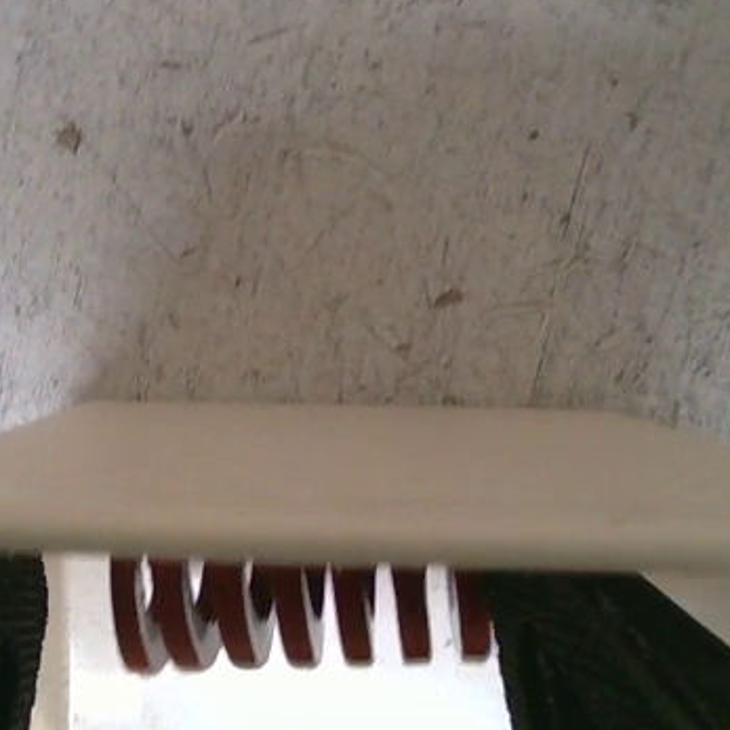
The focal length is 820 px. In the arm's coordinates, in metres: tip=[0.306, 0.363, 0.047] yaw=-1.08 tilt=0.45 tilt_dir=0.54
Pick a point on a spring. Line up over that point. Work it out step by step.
Spring: at (295, 606)
Spot straight below the gripper: (259, 478)
Error right in the picture ≈ 0.005 m
Error up in the picture ≈ -0.013 m
Picture right, in the arm's axes = (cos(yaw), sin(yaw)) = (cos(-1.08), sin(-1.08)) = (0.471, -0.882)
Picture up, in the arm's axes = (-sin(yaw), cos(yaw)) = (0.882, 0.471)
Move = error right × picture right + error up × picture up = 0.005 × (0.471, -0.882) + (-0.013) × (0.882, 0.471) = (-0.009, -0.011) m
Goal = tip + move = (0.306, 0.363) + (-0.009, -0.011) = (0.297, 0.352) m
Distance to move = √((-0.009)² + (-0.011)²) = 0.014 m
Lined up before moving (within 0.02 m)? 0.014 < 0.02, so yes
